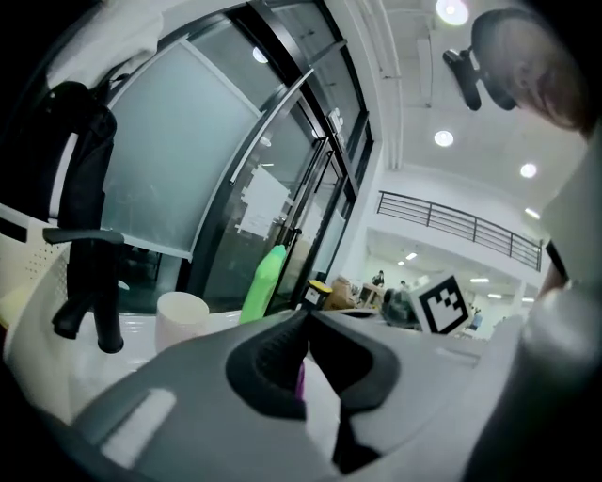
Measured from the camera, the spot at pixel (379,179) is 373.6cm away.
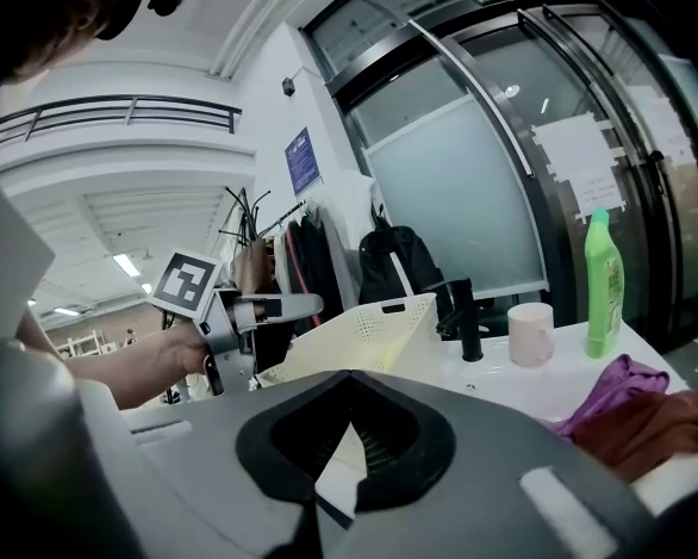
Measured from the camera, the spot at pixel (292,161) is 123.8cm away.
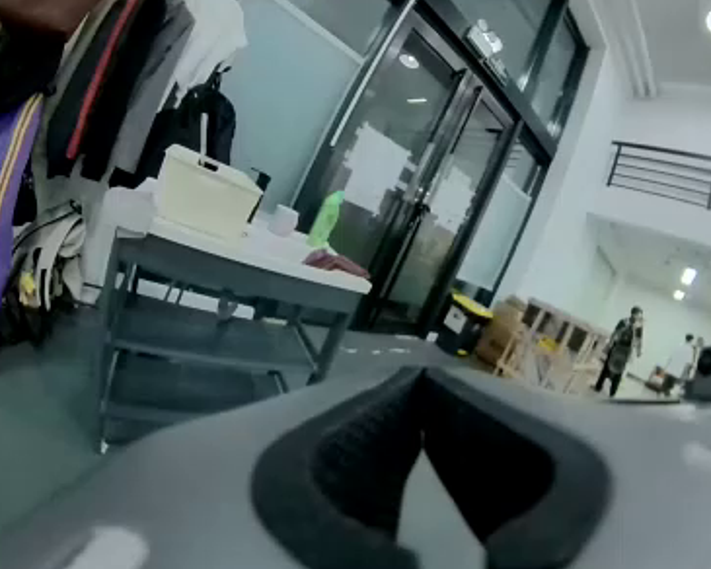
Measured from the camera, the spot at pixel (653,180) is 271.7cm away.
